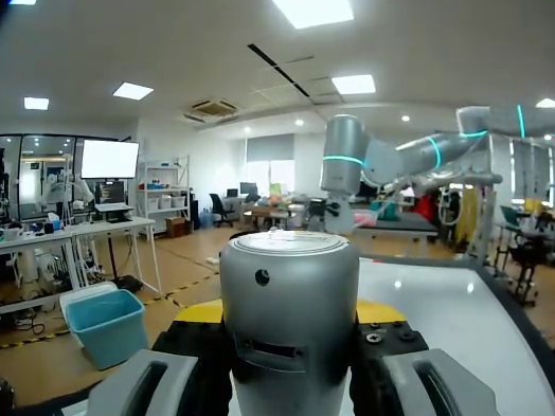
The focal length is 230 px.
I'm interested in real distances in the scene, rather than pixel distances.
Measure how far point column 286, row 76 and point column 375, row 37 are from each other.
146.3 centimetres

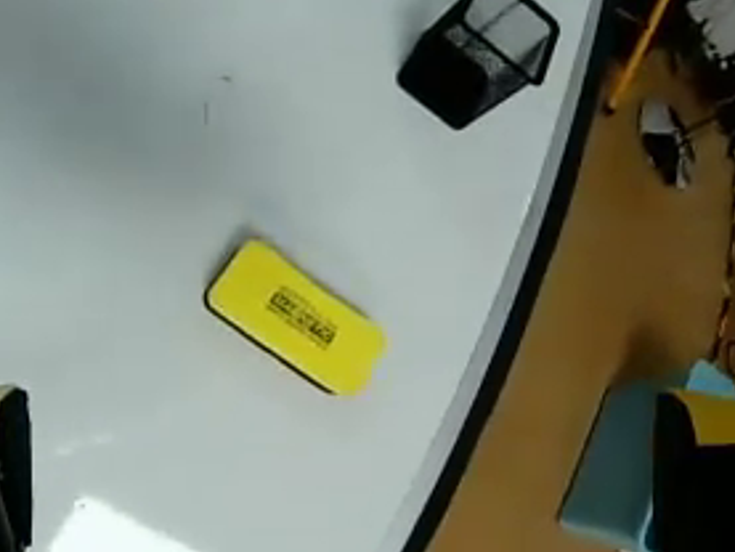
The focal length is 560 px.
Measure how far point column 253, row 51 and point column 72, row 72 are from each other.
13.4 centimetres

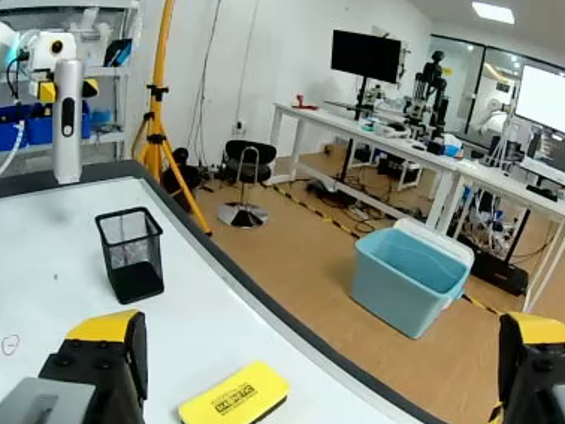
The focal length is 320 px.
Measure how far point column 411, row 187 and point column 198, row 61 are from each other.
273.3 centimetres

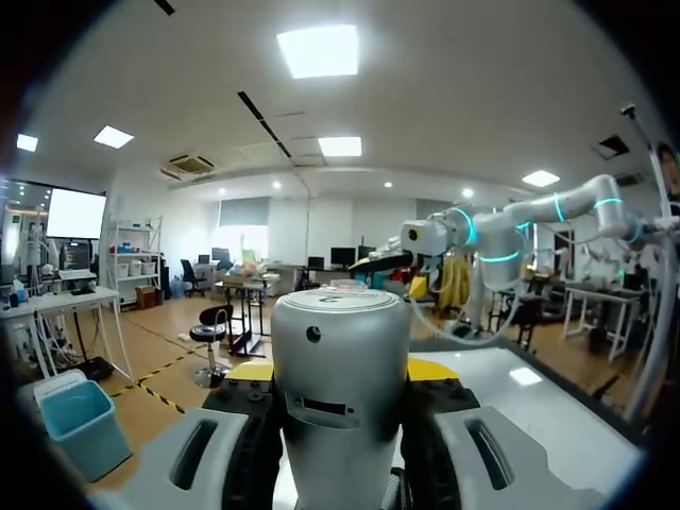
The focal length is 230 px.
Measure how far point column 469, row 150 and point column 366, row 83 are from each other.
190.9 centimetres

